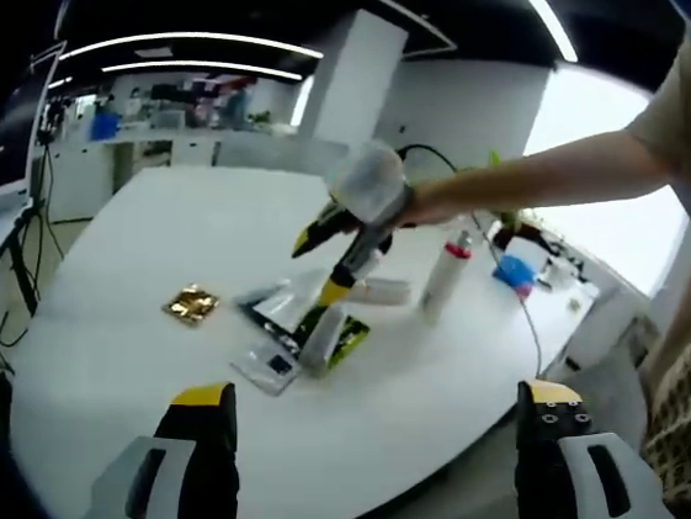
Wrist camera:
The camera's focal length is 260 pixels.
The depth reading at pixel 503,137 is 204.2 cm.
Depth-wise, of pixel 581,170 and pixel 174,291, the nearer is pixel 581,170.
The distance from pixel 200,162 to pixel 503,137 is 280.3 cm.
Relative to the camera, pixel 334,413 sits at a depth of 22.5 cm.
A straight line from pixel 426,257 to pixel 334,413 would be 50.4 cm long.
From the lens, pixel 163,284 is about 31.2 cm away.
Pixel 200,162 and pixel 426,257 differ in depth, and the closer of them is pixel 426,257.
